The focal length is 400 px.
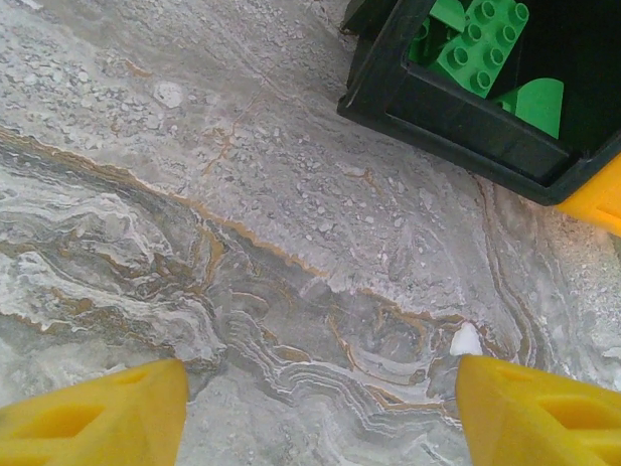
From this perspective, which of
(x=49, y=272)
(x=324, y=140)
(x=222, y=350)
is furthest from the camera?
(x=324, y=140)

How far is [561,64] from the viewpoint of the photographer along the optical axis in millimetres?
196

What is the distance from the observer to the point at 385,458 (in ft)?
0.582

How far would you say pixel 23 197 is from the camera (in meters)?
0.132

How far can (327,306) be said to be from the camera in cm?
17.2

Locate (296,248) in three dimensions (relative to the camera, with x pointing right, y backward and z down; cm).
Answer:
(-0.6, -16.8, 0.6)

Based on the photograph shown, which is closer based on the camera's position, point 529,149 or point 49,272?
point 49,272

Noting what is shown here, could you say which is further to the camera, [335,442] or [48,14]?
[335,442]

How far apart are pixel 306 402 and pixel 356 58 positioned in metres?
0.153

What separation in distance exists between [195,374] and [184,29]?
0.444 feet

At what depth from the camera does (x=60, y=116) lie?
138mm

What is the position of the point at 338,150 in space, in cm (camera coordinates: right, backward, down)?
(1.3, -17.9, -3.7)

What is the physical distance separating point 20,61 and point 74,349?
10.1 centimetres

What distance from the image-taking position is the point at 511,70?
0.221 m

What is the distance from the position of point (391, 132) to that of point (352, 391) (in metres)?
0.112

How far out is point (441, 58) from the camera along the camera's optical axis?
0.179 metres

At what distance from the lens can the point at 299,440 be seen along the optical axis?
0.163m

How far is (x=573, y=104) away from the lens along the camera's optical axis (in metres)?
0.182

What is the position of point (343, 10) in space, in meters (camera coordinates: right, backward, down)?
(0.016, -0.186, -0.106)

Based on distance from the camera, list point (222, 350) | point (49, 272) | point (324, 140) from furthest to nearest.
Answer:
point (324, 140) > point (222, 350) > point (49, 272)

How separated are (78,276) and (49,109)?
5.9 cm

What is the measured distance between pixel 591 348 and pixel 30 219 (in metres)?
0.294
